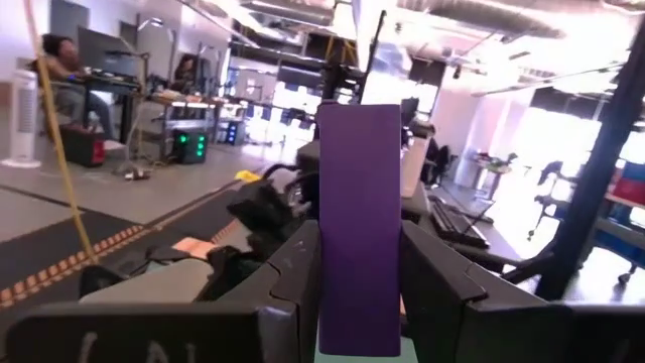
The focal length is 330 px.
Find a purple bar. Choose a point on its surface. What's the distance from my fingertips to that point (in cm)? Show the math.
Where the fingertips would meet: at (355, 241), depth ~ 11.0 cm
Purple bar: at (359, 127), depth ~ 9.5 cm
Forward = object depth - fingertip depth = 9.5 - 11.0 = -1.5 cm
Right of the fingertips ~ 0.0 cm
Down from the fingertips ~ -3.6 cm
Total distance = sqrt(forward**2 + right**2 + down**2) = sqrt((-1.5)**2 + 0.0**2 + (-3.6)**2) = 3.9 cm
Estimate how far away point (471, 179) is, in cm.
504.5
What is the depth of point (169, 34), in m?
4.554
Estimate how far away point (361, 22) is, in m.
4.146
